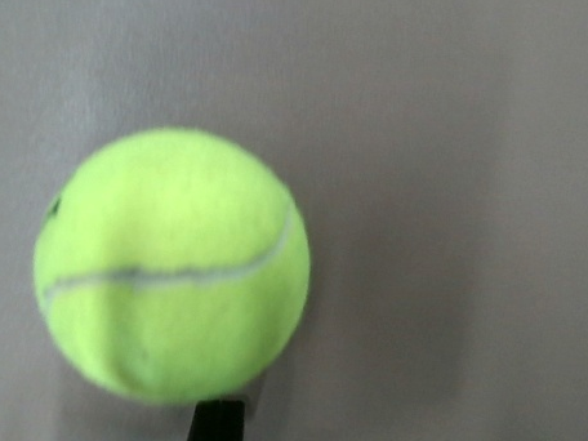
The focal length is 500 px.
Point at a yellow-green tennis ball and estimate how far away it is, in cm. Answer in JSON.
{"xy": [173, 250], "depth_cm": 9.7}
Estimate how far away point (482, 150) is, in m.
0.158
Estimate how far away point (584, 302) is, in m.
0.165
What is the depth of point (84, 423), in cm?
15.4
